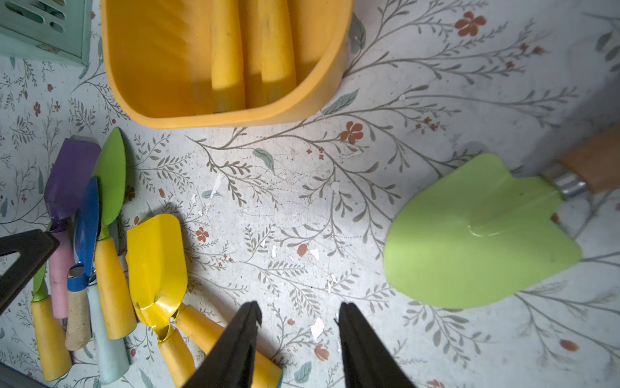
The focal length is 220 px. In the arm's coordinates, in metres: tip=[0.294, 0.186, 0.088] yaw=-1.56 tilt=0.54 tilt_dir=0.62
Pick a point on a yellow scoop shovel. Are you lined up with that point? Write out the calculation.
Yellow scoop shovel: pixel (156, 256)
Spot straight below the gripper: (335, 256)
Error right in the image ≈ -0.160 m
Error up in the image ≈ -0.010 m
Image right, in the arm's axes = (cos(yaw), sin(yaw)) = (cos(-1.56), sin(-1.56)) = (0.011, -1.000)
Image up, in the arm's axes = (-sin(yaw), cos(yaw)) = (1.000, 0.011)
Move = error right × image right + error up × image up = -0.160 × (0.011, -1.000) + (-0.010) × (1.000, 0.011) = (-0.012, 0.160) m
Goal = tip + move = (0.294, 0.186) + (-0.012, 0.160) = (0.282, 0.346) m
Distance to move = √((-0.012)² + 0.160²) = 0.160 m
Lined up (within 0.02 m)? 0.160 ≥ 0.02, so no
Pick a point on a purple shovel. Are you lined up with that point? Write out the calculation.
Purple shovel: pixel (78, 154)
Spot straight below the gripper: (335, 256)
Error right in the image ≈ -0.302 m
Error up in the image ≈ 0.084 m
Image right, in the arm's axes = (cos(yaw), sin(yaw)) = (cos(-1.56), sin(-1.56)) = (0.011, -1.000)
Image up, in the arm's axes = (-sin(yaw), cos(yaw)) = (1.000, 0.011)
Move = error right × image right + error up × image up = -0.302 × (0.011, -1.000) + 0.084 × (1.000, 0.011) = (0.081, 0.303) m
Goal = tip + move = (0.294, 0.186) + (0.081, 0.303) = (0.375, 0.489) m
Distance to move = √(0.081² + 0.303²) = 0.314 m
Lined up (within 0.02 m)? 0.314 ≥ 0.02, so no
